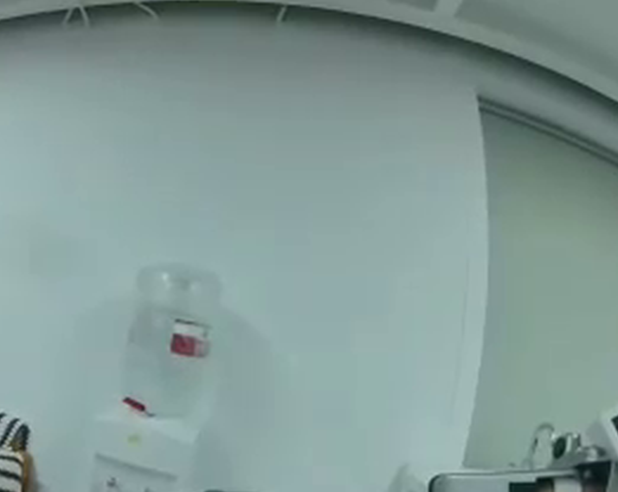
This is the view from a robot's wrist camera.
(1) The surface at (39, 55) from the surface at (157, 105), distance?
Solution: Roughly 0.88 m
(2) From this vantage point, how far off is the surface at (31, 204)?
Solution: Roughly 1.25 m
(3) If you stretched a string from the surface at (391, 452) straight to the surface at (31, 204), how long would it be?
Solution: Roughly 1.78 m
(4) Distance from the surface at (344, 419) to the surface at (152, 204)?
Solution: Roughly 1.09 m
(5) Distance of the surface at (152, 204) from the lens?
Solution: Roughly 1.33 m
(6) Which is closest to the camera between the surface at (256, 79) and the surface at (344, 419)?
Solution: The surface at (344, 419)
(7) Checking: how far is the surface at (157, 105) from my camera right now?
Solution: Roughly 1.48 m
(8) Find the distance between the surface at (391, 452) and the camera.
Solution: Roughly 1.19 m
